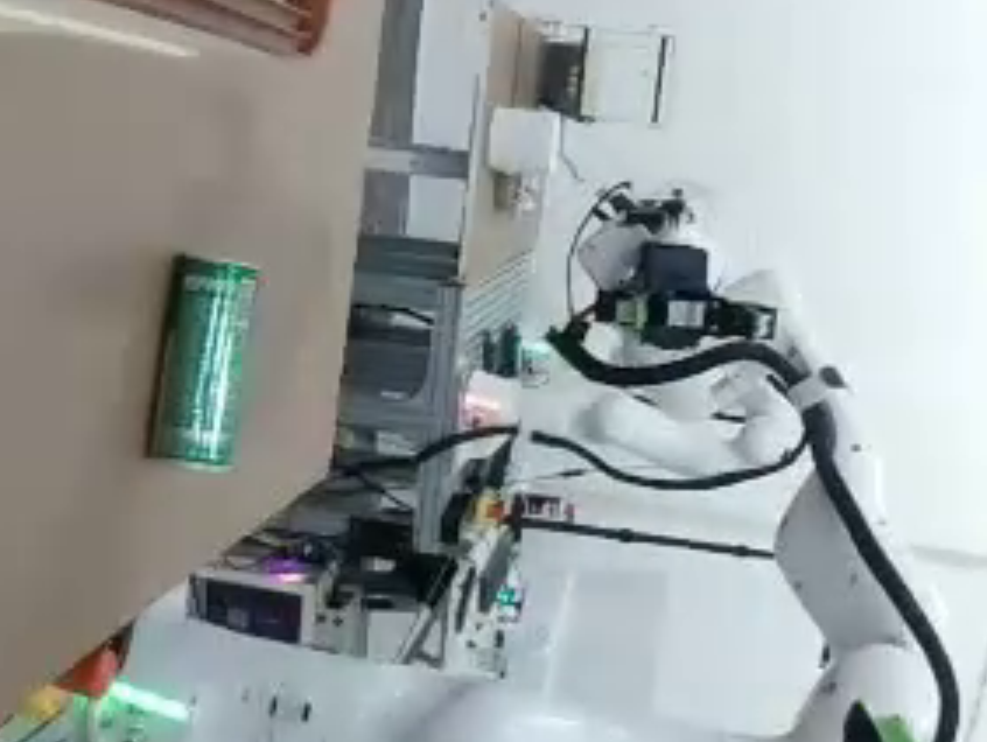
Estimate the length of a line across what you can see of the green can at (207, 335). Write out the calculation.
Physical span ≈ 13.0 cm
Edge pixels: (189, 467), (218, 259)
Span in the image = sqrt((218 - 189)^2 + (467 - 259)^2) = 210 px
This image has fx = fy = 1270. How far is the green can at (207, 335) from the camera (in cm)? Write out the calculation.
Distance from the camera = focal length * physical span / span in the image = 1270 * 13.0 / 210 = 78.6 cm
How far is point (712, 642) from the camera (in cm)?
386.2
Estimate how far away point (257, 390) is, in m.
0.98
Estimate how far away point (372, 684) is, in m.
1.07
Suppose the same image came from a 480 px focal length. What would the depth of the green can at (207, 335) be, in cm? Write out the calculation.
Distance from the camera = focal length * physical span / span in the image = 480 * 13.0 / 210 = 29.7 cm
